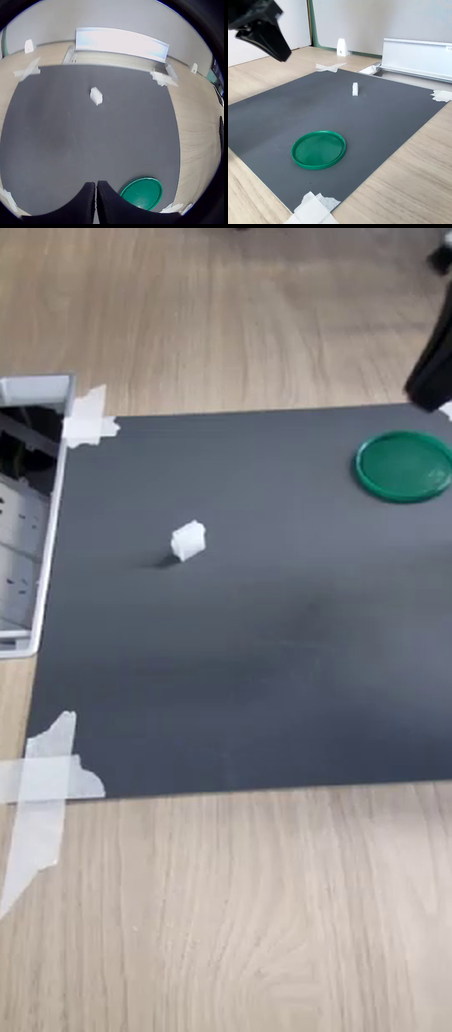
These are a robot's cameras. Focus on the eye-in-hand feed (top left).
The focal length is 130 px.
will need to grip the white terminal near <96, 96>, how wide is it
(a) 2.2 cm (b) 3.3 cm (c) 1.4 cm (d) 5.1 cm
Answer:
b
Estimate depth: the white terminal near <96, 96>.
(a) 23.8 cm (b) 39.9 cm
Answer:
a
